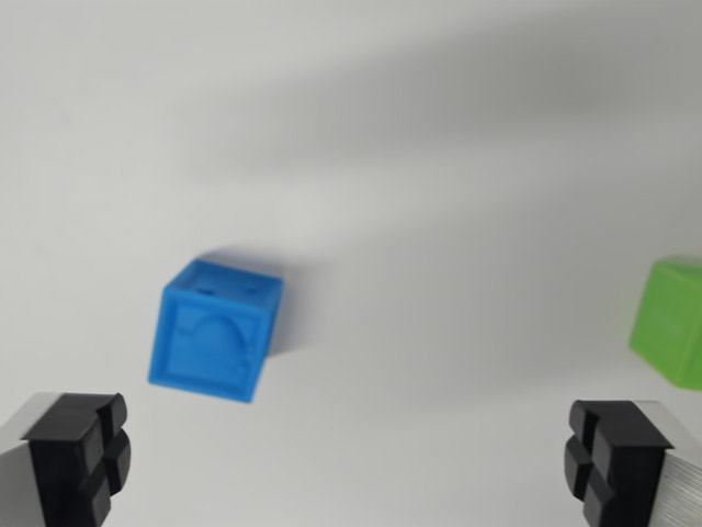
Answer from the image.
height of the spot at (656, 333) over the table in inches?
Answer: It's 1.0 inches up.
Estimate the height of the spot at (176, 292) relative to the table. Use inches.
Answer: It's 2.2 inches up.
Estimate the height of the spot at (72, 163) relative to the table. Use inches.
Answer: It's 0.0 inches up.
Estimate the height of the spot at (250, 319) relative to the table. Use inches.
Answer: It's 2.2 inches up.
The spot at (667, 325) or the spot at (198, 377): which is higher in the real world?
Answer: The spot at (198, 377) is higher.
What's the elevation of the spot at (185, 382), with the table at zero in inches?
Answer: Its height is 2.0 inches.
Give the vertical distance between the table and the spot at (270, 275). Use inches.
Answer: It's 0.0 inches up.
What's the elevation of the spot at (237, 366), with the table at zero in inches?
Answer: It's 2.1 inches up.
